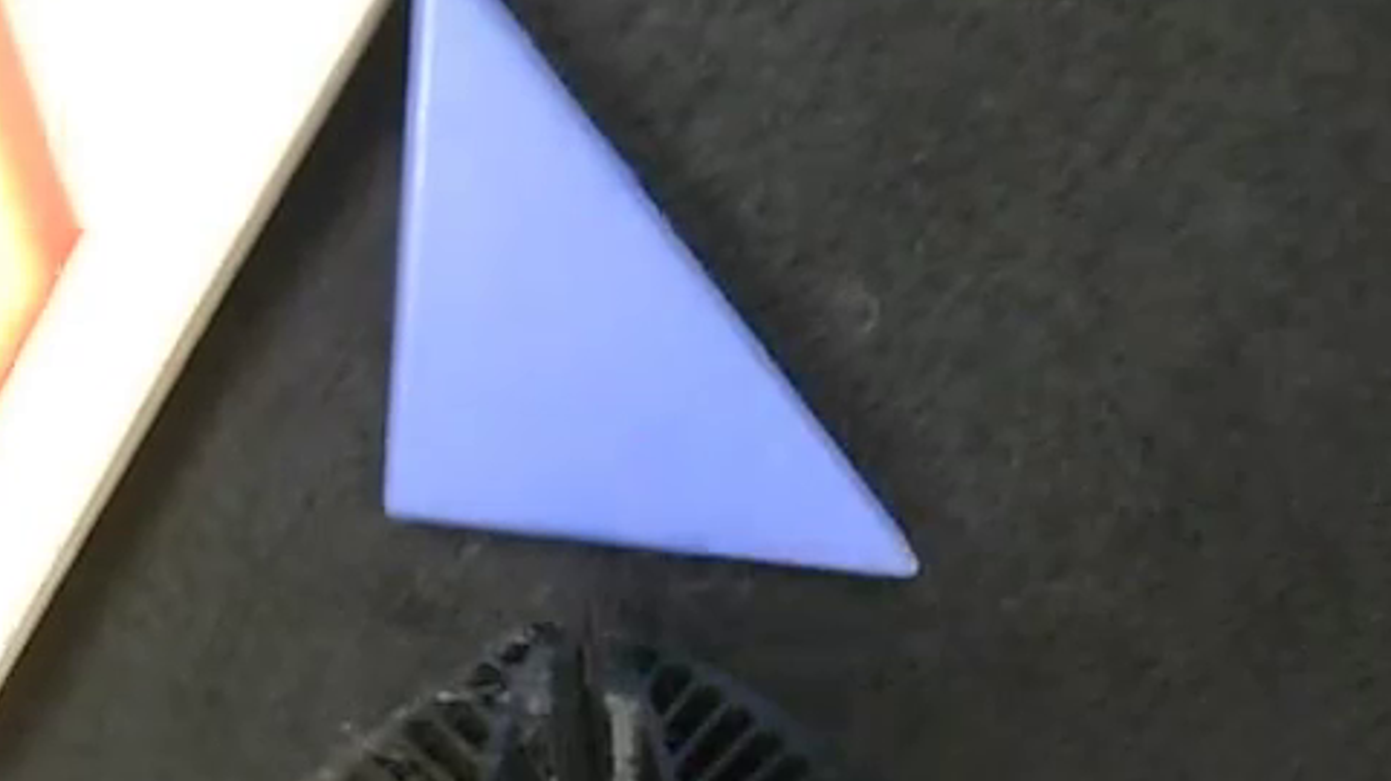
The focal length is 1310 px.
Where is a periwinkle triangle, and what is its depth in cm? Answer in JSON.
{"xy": [568, 365], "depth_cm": 12.3}
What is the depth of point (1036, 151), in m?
0.122
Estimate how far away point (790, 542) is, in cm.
13.2
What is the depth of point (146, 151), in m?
0.113
